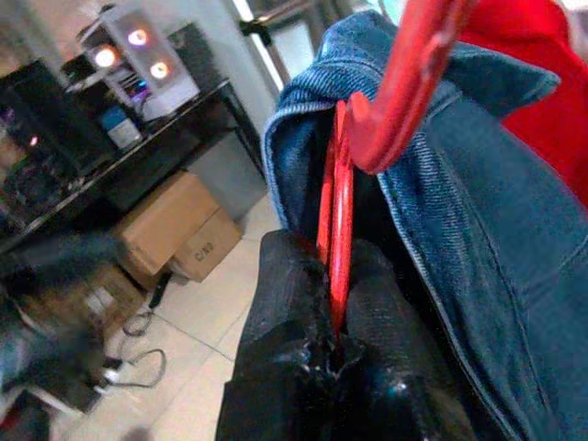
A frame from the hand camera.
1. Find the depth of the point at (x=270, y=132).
0.105 m.
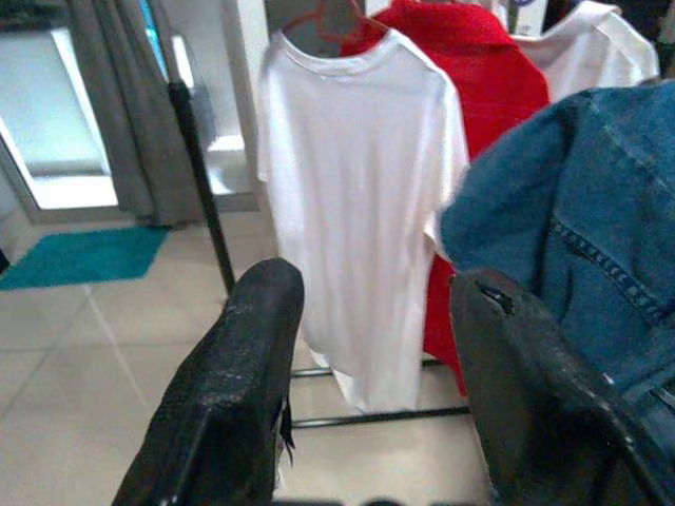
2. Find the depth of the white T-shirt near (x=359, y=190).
0.657 m.
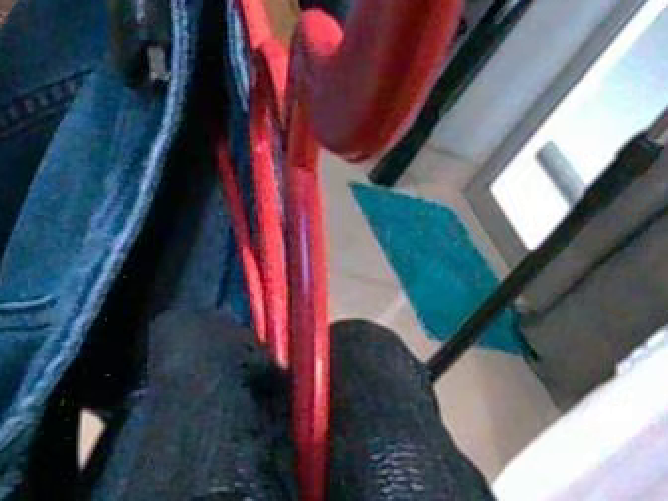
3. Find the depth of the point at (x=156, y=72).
0.147 m.
